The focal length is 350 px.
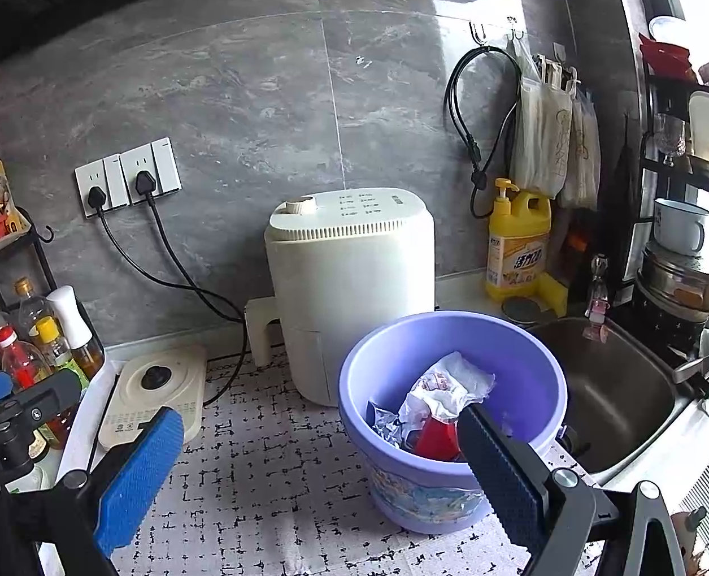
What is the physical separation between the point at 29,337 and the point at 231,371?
381 millimetres

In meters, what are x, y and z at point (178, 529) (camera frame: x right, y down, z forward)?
(-0.194, 0.275, 0.286)

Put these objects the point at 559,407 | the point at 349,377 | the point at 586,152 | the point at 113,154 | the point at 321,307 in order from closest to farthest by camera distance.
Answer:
the point at 559,407
the point at 349,377
the point at 321,307
the point at 113,154
the point at 586,152

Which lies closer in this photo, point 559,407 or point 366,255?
point 559,407

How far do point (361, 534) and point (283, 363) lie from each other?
323mm

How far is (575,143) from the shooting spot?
545mm

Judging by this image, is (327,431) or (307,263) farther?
(327,431)

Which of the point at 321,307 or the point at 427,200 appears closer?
the point at 321,307

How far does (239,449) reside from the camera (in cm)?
40.2

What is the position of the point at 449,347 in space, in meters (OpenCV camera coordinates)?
(0.103, 0.063, 0.361)

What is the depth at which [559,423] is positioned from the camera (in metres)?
0.210

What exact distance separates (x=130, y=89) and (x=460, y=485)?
628 millimetres

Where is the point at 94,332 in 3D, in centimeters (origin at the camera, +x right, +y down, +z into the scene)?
(-46.9, 7.5, 49.6)

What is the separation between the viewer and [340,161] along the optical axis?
0.538 m

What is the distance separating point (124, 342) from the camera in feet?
1.798

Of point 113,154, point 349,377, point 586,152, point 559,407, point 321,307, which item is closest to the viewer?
point 559,407

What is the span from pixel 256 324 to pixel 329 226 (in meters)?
0.213

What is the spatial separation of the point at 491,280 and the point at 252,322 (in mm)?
460

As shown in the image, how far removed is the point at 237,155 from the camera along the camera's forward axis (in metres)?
0.487

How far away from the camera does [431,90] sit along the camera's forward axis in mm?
524

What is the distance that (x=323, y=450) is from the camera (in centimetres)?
39.9

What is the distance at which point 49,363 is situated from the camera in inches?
15.53

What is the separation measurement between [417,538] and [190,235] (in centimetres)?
53.0
